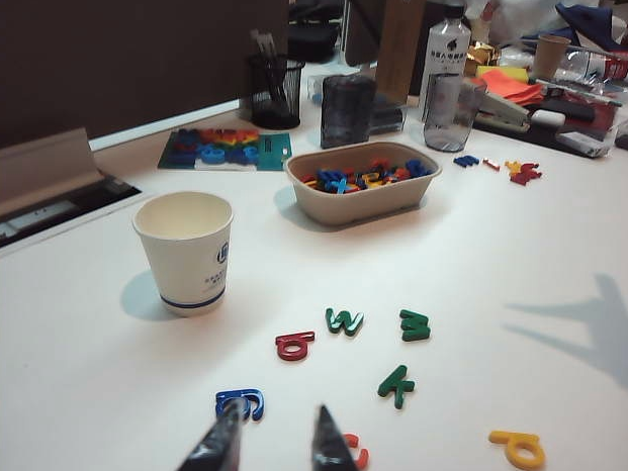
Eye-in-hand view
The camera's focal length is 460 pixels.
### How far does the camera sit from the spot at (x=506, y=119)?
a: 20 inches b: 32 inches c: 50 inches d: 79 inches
b

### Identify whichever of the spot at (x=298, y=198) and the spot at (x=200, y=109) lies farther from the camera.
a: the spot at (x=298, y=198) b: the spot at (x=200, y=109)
b

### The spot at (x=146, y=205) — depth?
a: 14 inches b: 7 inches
a

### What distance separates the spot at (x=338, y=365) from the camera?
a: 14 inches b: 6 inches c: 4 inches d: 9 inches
a

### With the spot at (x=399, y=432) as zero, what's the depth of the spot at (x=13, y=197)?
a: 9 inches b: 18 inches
a

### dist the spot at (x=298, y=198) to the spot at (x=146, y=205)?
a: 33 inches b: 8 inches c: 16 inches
b

